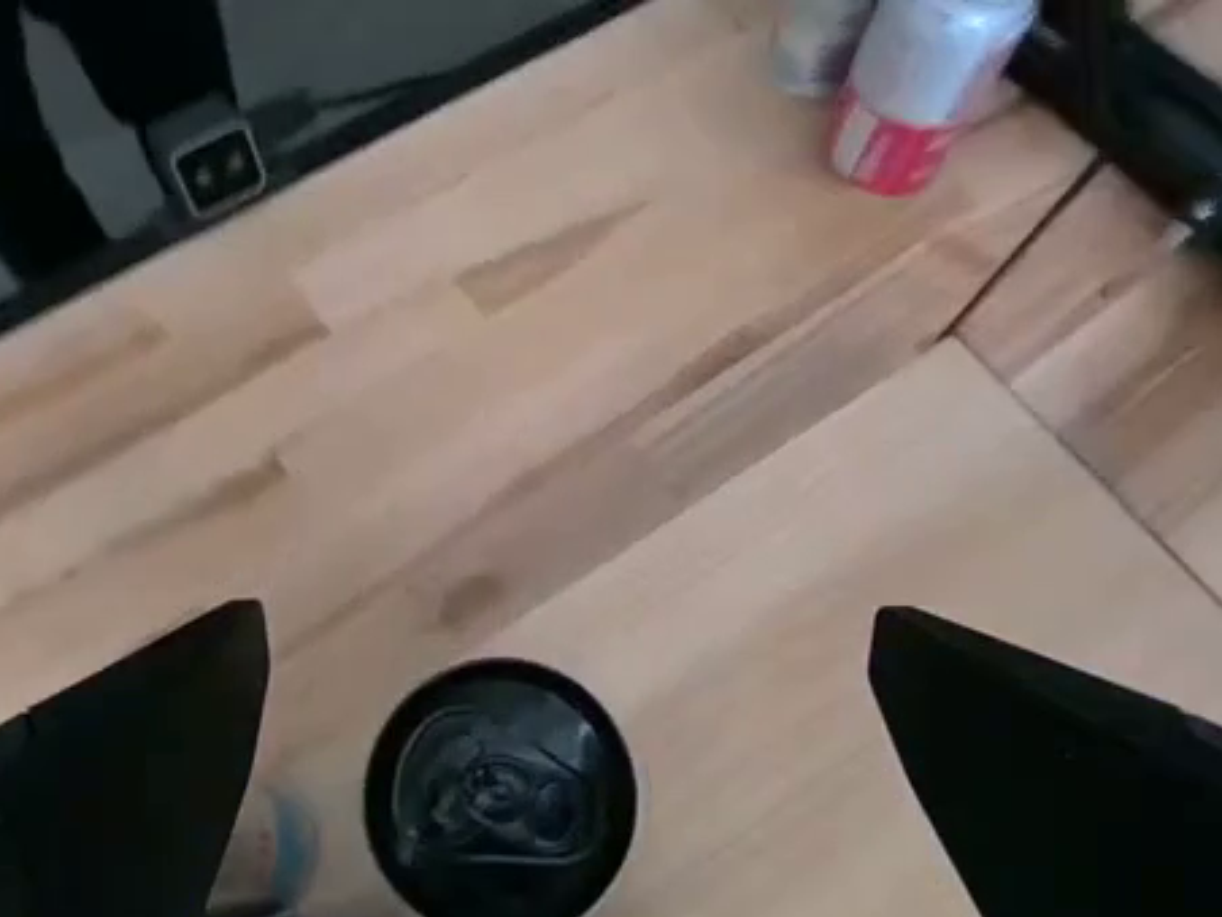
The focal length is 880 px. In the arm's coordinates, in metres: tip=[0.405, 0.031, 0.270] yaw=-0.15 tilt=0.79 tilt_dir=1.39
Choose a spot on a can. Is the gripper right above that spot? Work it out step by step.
Can: pixel (939, 41)
Going straight down, the gripper lands at: (545, 733)
Offset right in the image ≈ 0.188 m
Offset up in the image ≈ 0.319 m
Image right, in the arm's axes = (cos(yaw), sin(yaw)) = (cos(-0.15), sin(-0.15)) = (0.989, -0.149)
Image up, in the arm's axes = (-sin(yaw), cos(yaw)) = (0.149, 0.989)
Move = offset right × image right + offset up × image up = 0.188 × (0.989, -0.149) + 0.319 × (0.149, 0.989) = (0.233, 0.287) m
Goal = tip + move = (0.405, 0.031) + (0.233, 0.287) = (0.638, 0.318) m
Length of the move = √(0.233² + 0.287²) = 0.370 m
Lined up (within 0.02 m)? 0.370 ≥ 0.02, so no
